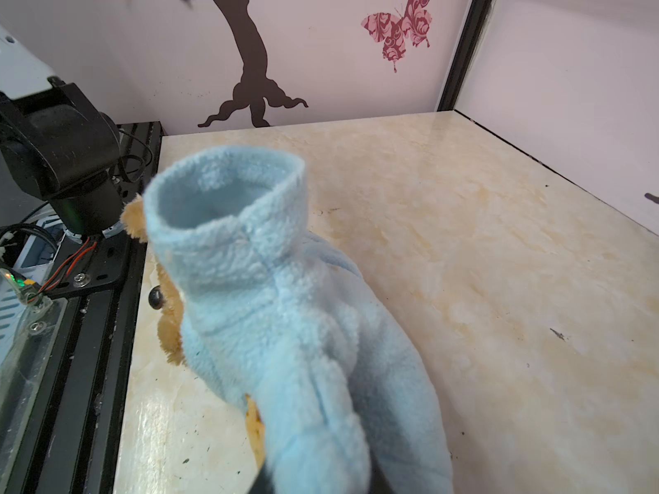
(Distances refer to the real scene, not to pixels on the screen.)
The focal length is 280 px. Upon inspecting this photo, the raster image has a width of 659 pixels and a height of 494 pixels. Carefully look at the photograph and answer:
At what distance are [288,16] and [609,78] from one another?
58.0 centimetres

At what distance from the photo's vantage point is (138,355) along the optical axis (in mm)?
249

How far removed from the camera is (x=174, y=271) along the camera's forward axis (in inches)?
2.53

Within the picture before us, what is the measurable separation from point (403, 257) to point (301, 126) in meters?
0.384

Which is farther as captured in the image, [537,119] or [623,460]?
[537,119]

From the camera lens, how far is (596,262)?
15.15 inches

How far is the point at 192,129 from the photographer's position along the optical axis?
0.595 metres

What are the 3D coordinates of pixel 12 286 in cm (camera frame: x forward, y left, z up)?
(27.5, 32.8, -3.8)

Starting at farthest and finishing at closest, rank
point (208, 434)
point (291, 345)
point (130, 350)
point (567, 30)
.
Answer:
point (567, 30) → point (130, 350) → point (208, 434) → point (291, 345)

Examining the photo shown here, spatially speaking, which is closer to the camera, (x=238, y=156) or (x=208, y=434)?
(x=238, y=156)

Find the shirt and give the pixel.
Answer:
(226, 192)

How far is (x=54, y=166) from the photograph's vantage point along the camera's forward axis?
0.229 m

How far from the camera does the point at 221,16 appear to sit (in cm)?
49.0

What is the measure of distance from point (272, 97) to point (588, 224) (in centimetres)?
62.3

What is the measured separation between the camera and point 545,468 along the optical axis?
225mm

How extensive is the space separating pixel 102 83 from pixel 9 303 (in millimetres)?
427

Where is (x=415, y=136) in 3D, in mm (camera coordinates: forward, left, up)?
(605, -187, 229)

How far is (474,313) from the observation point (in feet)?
1.027
